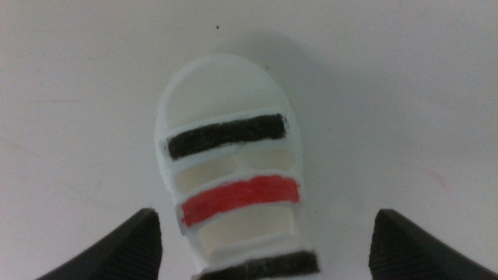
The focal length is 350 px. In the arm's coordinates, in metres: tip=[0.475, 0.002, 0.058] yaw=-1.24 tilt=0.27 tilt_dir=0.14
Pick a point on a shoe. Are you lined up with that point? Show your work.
Shoe: at (232, 183)
Where the gripper would land: (266, 224)
Gap right in the picture ≈ -0.012 m
Gap up in the picture ≈ 0.015 m
Picture right, in the arm's axes = (cos(yaw), sin(yaw)) = (cos(-1.24), sin(-1.24)) = (0.325, -0.946)
Picture up, in the arm's axes = (-sin(yaw), cos(yaw)) = (0.946, 0.325)
Move = gap right × picture right + gap up × picture up = -0.012 × (0.325, -0.946) + 0.015 × (0.946, 0.325) = (0.010, 0.016) m
Goal = tip + move = (0.475, 0.002) + (0.010, 0.016) = (0.485, 0.018) m
Distance to move = √(0.010² + 0.016²) = 0.019 m
Lined up (within 0.02 m)? 0.019 < 0.02, so yes
